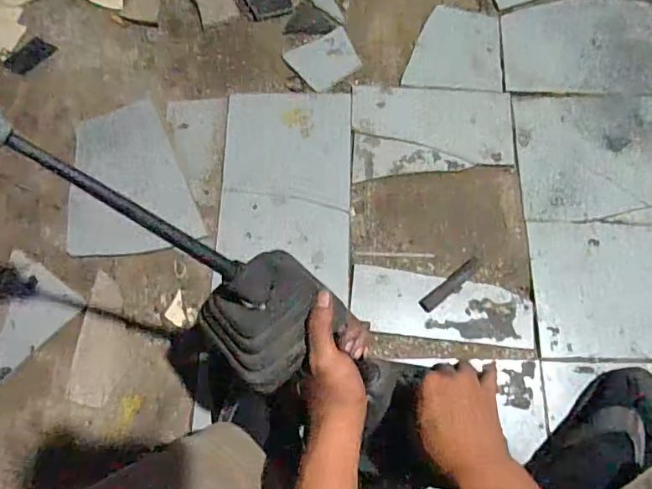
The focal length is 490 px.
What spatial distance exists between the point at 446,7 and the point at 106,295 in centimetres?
67.0

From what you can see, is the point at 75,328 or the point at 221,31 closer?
the point at 75,328

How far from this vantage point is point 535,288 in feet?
2.186

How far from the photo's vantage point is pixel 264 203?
704 millimetres

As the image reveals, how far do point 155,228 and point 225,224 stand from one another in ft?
1.181

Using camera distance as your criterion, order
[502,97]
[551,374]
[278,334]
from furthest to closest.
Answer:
[502,97], [551,374], [278,334]

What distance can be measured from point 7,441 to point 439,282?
59.0 cm

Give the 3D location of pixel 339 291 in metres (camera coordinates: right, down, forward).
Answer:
(0.019, 0.064, 0.667)

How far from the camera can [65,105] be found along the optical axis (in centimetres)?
73.6

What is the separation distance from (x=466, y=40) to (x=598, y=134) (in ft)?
0.796

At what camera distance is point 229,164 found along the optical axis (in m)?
0.722

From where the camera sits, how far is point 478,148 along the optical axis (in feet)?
2.355

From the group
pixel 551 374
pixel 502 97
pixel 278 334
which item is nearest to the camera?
pixel 278 334

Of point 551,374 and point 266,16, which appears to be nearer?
point 551,374

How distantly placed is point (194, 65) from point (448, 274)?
499 millimetres

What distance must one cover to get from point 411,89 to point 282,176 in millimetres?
239

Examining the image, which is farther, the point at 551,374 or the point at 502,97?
the point at 502,97

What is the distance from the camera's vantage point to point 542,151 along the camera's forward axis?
713 millimetres

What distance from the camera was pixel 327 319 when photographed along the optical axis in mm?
403

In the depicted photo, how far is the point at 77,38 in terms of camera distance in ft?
2.482

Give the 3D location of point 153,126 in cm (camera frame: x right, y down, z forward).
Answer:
(-25.7, -17.6, 73.5)

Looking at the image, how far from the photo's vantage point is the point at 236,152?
727 millimetres

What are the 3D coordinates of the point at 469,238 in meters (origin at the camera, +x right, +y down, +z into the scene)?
(0.203, -0.009, 0.694)
